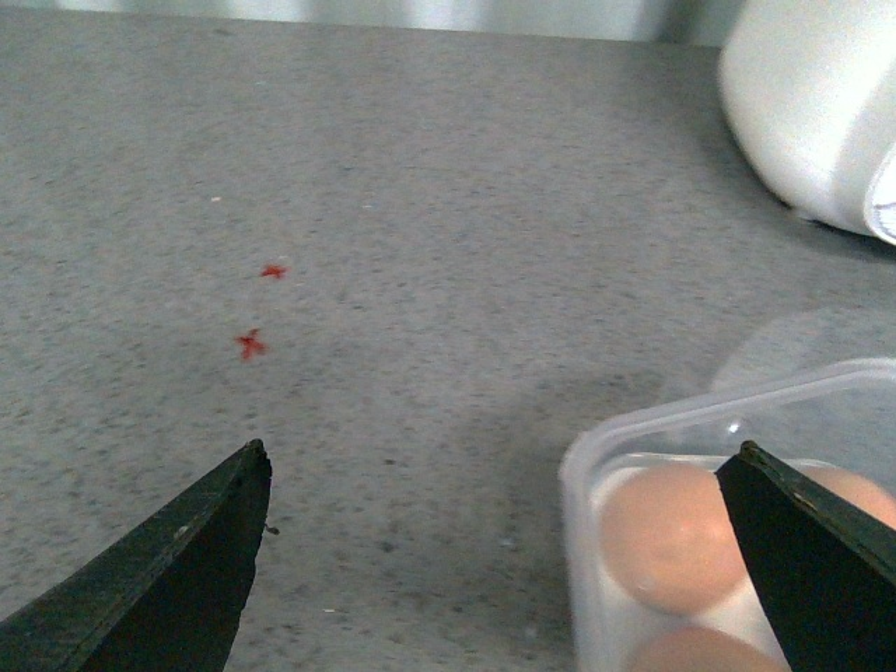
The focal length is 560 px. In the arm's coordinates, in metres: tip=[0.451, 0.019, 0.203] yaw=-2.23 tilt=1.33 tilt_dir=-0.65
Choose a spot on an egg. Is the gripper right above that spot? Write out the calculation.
Egg: at (669, 552)
Going straight down, the gripper lands at: (471, 658)
Error right in the image ~ 0.050 m
Error up in the image ~ 0.010 m
Image right, in the arm's axes = (cos(yaw), sin(yaw)) = (cos(-2.23), sin(-2.23)) = (-0.612, -0.790)
Image up, in the arm's axes = (-sin(yaw), cos(yaw)) = (0.790, -0.612)
Move = error right * image right + error up * image up = 0.050 * (-0.612, -0.790) + 0.010 * (0.790, -0.612) = (-0.023, -0.046) m
Goal = tip + move = (0.451, 0.019) + (-0.023, -0.046) = (0.428, -0.027) m
Length of the move = sqrt((-0.023)**2 + (-0.046)**2) = 0.051 m
Lined up (within 0.02 m)? 0.051 >= 0.02, so no
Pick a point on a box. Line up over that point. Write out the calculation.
Box: at (832, 413)
Going straight down, the gripper lands at: (471, 658)
Error right in the image ~ 0.164 m
Error up in the image ~ 0.099 m
Image right, in the arm's axes = (cos(yaw), sin(yaw)) = (cos(-2.23), sin(-2.23)) = (-0.612, -0.790)
Image up, in the arm's axes = (-sin(yaw), cos(yaw)) = (0.790, -0.612)
Move = error right * image right + error up * image up = 0.164 * (-0.612, -0.790) + 0.099 * (0.790, -0.612) = (-0.022, -0.190) m
Goal = tip + move = (0.451, 0.019) + (-0.022, -0.190) = (0.429, -0.171) m
Length of the move = sqrt((-0.022)**2 + (-0.190)**2) = 0.191 m
Already lined up (within 0.02 m)? 0.191 >= 0.02, so no
